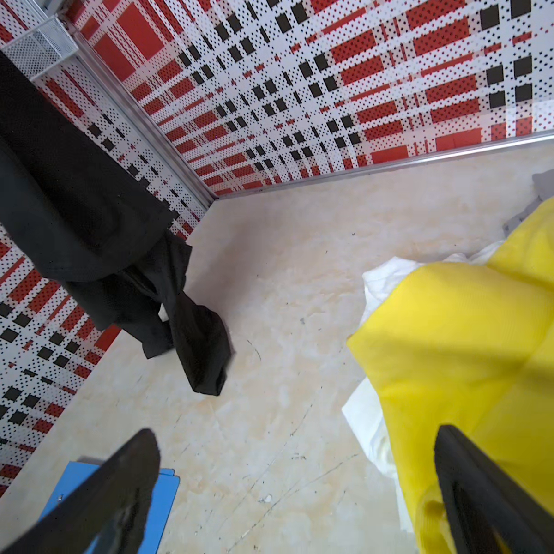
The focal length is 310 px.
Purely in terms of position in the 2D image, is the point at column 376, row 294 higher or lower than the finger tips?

higher

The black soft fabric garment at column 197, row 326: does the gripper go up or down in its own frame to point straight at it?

down

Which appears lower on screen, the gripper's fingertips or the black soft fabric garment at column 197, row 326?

the gripper's fingertips

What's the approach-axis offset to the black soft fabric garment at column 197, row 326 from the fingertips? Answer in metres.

~0.304 metres

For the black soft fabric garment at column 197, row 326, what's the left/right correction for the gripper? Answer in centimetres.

14.3 centimetres to the left

